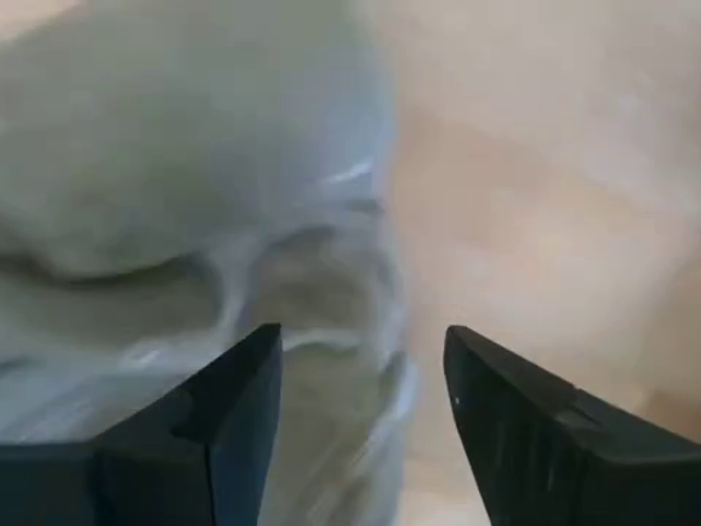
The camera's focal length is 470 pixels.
depth of the tan cloth @ [123, 190]
4in
How far does the camera sit from the surface at [647, 180]?
5in
Can you measure the tan cloth @ [123, 190] to the surface at [403, 379]?
3in
how far away is the surface at [405, 159] from the camera in this shot
4in
Compute the depth of the surface at [200, 186] in camera coordinates.
4in
